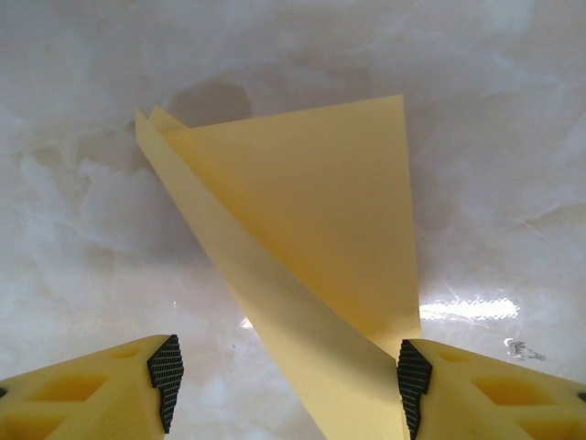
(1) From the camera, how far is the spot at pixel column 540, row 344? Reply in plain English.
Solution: Around 118 millimetres.
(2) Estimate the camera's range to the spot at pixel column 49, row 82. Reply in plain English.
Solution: Depth: 113 millimetres.
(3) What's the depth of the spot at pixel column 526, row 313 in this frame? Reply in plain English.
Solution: I'd say 116 millimetres.
